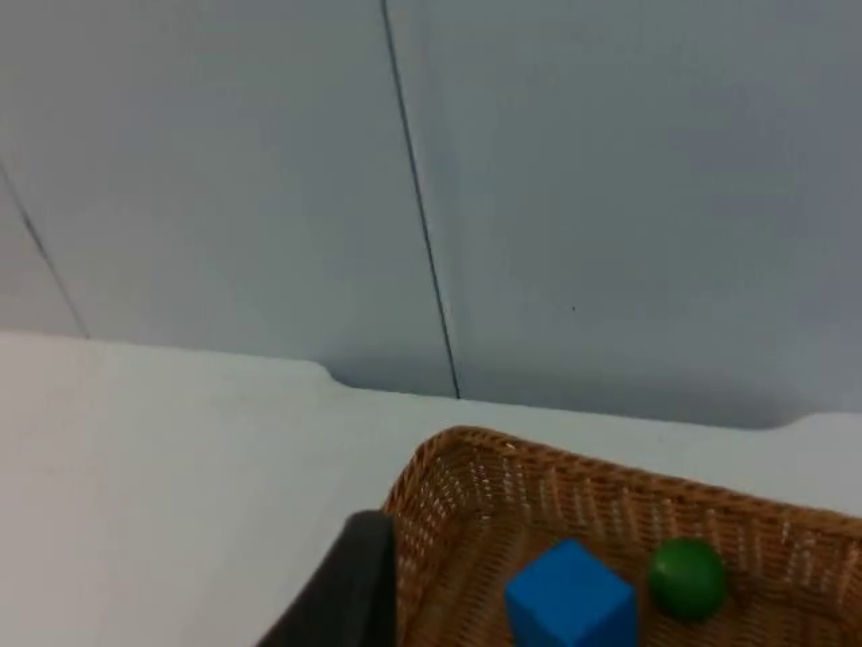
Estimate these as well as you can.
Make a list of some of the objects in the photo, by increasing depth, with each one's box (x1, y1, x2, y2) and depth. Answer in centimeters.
- blue cube: [505, 541, 637, 647]; 43.8 cm
- green ball: [648, 538, 726, 621]; 45.8 cm
- brown wicker basket: [385, 427, 862, 647]; 56.6 cm

